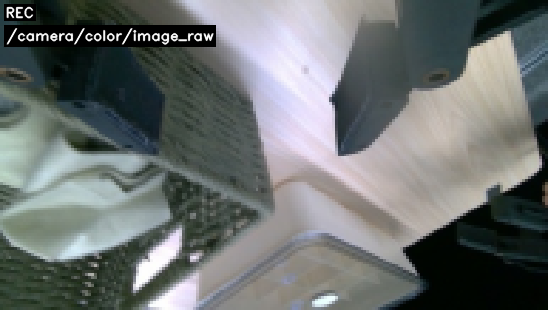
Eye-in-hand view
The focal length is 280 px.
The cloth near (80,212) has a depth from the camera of 18.9 centimeters.
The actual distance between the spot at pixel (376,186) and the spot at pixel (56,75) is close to 35.2 centimeters.
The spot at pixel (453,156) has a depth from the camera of 35.2 centimeters.
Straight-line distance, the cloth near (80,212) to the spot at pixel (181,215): 6.9 centimeters.
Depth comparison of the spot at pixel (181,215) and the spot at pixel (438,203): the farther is the spot at pixel (438,203).
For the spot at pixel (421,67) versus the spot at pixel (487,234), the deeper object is the spot at pixel (487,234).
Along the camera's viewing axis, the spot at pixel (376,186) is 36.1 centimeters out.
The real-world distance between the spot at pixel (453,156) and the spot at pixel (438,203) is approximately 10.2 centimeters.
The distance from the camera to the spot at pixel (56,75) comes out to 6.8 centimeters.
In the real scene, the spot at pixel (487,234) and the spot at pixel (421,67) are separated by 34.1 centimeters, point to point.
